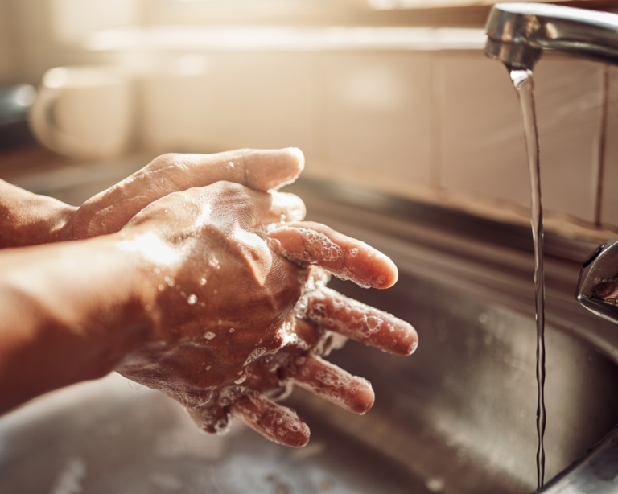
Query: Tell me how far it is between the blurred white mug at pixel x=84, y=112 and pixel x=163, y=253. (in cm) Roughly is fine. Return JSON.
Result: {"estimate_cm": 53}
Query: How far apart are pixel x=67, y=34 and pixel x=471, y=394 in real space, point to point? (in cm) Roughly is fine. Return JSON.
Result: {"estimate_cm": 80}
Query: Depth check: which is nearer the camera, pixel x=98, y=26 or the blurred white mug? Return JSON.
Result: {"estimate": "blurred white mug"}
Query: Work out how far pixel x=163, y=253 is from the camera's viewpoint. (in cm) Roughly is fine. Return JSON.
Result: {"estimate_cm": 44}
Query: What's the camera's distance to pixel x=67, y=34? (in cm) Roughly is fine. Return JSON.
Result: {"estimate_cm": 113}
Query: Quick one: depth of pixel x=471, y=394? (in cm) Roughly is fine. Return JSON.
Result: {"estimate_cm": 61}
